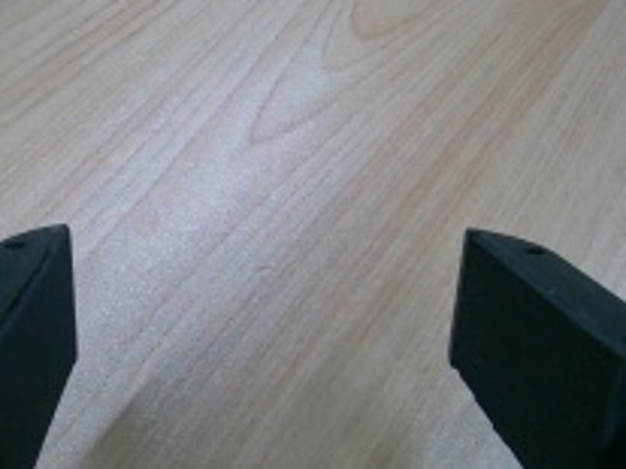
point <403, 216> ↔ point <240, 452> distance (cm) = 6.2
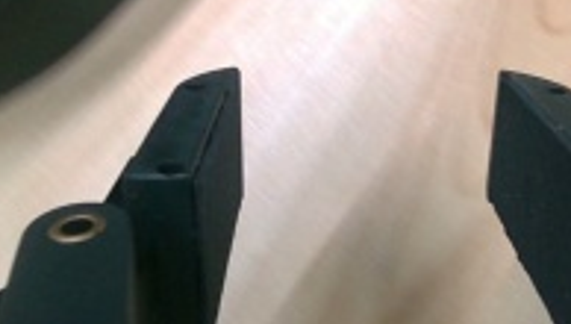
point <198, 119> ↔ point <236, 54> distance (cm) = 6.9
